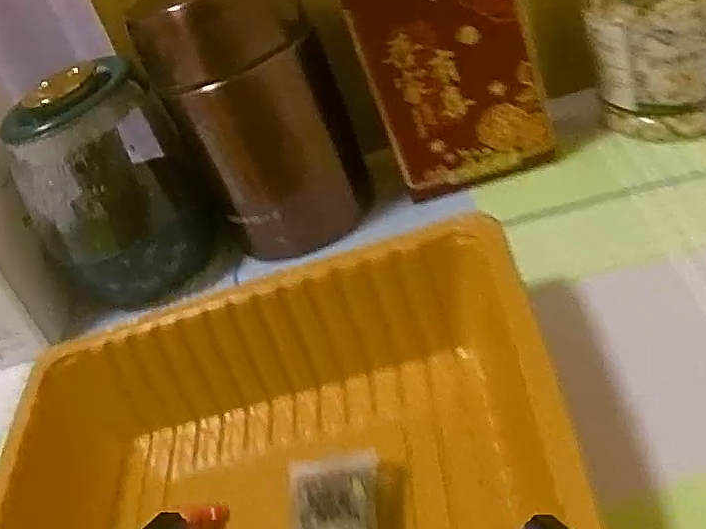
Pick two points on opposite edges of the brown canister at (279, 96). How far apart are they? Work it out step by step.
True size: about 9.8 cm
Edges: (189, 137), (331, 74)
Size in pixels = sqrt((331 - 189)^2 + (137 - 74)^2) = 155 px
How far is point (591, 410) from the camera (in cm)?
33.6
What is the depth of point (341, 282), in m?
0.371
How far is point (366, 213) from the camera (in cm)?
51.2
